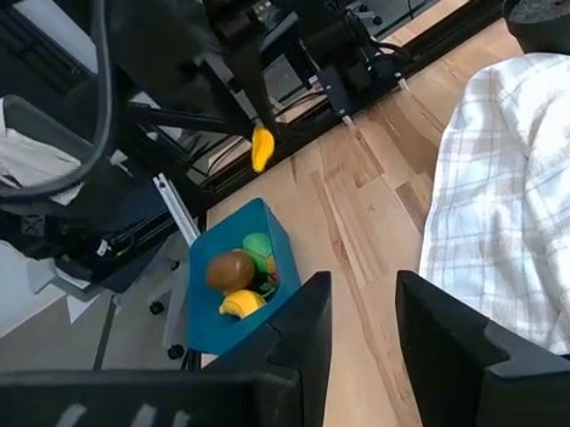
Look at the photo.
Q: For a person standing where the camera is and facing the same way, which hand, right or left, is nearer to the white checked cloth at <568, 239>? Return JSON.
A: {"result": "right"}
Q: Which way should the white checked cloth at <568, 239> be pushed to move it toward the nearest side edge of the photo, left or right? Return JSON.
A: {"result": "right"}
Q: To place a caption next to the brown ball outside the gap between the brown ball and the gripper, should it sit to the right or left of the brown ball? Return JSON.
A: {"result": "left"}
